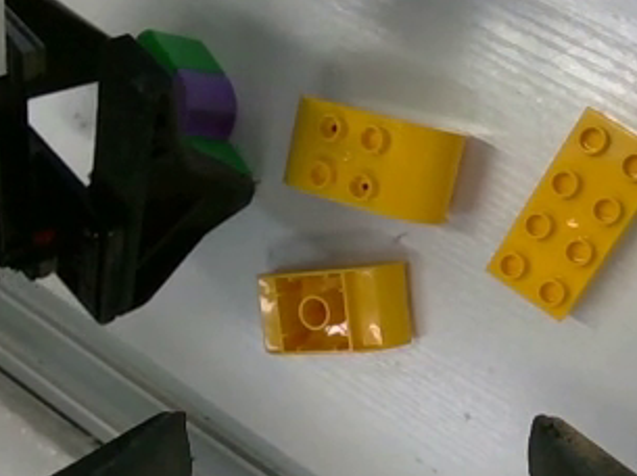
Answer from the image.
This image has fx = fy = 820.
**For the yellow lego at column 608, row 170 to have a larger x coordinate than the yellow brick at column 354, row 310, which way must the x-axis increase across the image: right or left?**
Right.

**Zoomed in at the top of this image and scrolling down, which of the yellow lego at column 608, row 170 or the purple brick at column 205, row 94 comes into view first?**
The purple brick.

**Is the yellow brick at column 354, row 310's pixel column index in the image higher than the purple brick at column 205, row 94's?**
Yes.

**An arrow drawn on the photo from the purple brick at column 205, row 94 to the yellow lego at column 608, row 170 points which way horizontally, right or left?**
Right.

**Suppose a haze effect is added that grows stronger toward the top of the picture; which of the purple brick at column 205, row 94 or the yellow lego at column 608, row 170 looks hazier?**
The purple brick.

